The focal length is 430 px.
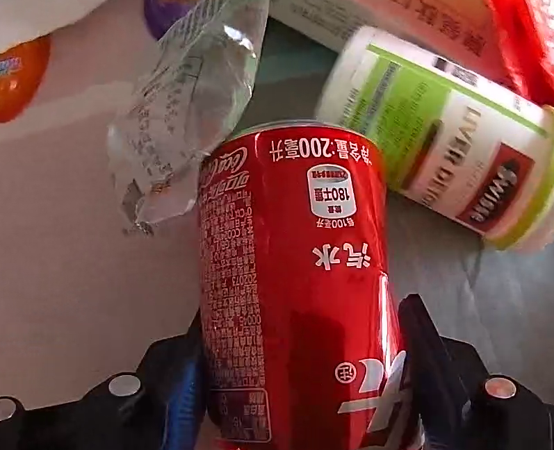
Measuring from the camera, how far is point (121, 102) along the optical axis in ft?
0.561

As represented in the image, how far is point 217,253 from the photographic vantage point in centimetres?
10.3

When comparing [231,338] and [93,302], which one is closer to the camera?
[231,338]

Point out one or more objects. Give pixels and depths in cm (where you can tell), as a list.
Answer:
- white supplement bottle [454, 146]: 11.9 cm
- orange egg [10, 76]: 16.2 cm
- clear wrapper [197, 97]
- red cola can [302, 305]: 9.1 cm

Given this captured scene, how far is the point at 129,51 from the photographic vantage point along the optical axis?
7.12 inches

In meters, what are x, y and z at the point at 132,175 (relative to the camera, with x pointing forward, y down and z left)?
(0.123, -0.014, 0.044)

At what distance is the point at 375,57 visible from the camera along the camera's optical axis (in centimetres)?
12.2

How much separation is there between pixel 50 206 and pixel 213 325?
3.79 inches

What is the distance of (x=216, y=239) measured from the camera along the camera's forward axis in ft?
0.341

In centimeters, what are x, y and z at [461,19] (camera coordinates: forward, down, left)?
(14.4, -8.1, -7.3)

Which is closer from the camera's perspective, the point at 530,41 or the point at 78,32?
the point at 530,41

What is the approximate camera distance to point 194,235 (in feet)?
0.498

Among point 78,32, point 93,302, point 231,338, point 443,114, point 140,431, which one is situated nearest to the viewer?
point 140,431

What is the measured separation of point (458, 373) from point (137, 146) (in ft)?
0.344

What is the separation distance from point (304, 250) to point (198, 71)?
5.6cm

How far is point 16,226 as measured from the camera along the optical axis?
0.150m

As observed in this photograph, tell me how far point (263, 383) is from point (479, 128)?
0.094 m

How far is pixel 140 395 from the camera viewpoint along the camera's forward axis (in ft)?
0.255
